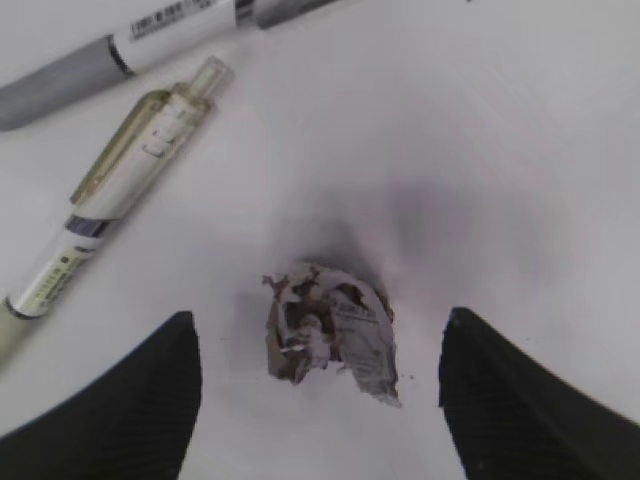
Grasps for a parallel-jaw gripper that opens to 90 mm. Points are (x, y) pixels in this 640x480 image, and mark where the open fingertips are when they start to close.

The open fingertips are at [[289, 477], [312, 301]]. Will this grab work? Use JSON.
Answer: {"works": false, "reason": "finger_hits_object"}

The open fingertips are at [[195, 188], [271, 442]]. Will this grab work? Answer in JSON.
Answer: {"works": false, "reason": "slips"}

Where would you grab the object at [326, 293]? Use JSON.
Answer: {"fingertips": [[229, 307], [426, 311]]}

